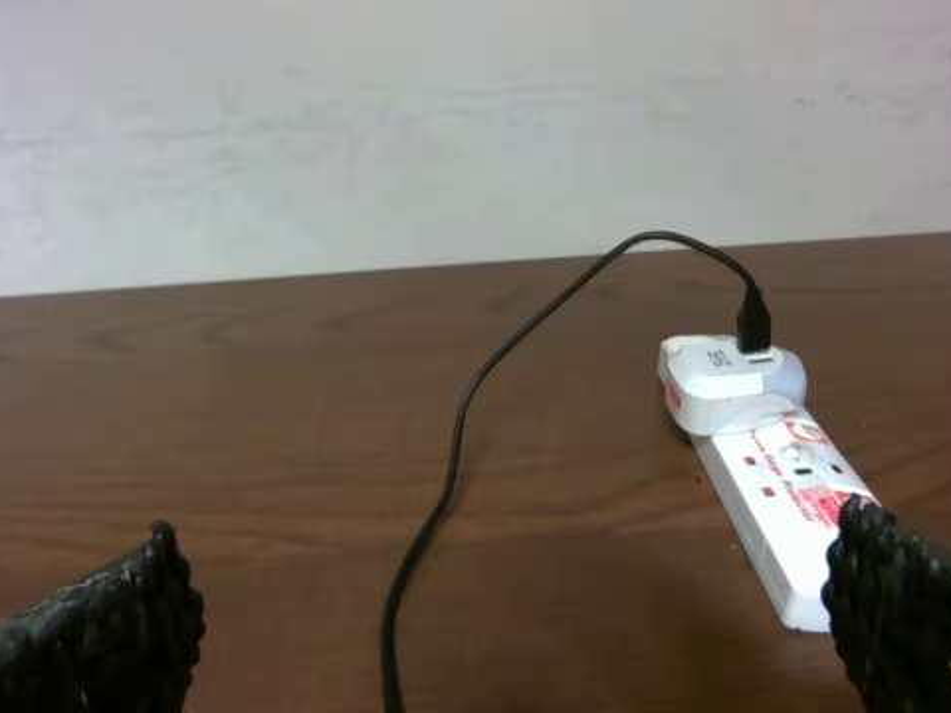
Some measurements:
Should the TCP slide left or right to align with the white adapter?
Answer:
right
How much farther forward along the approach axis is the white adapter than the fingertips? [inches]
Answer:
~7.0 in
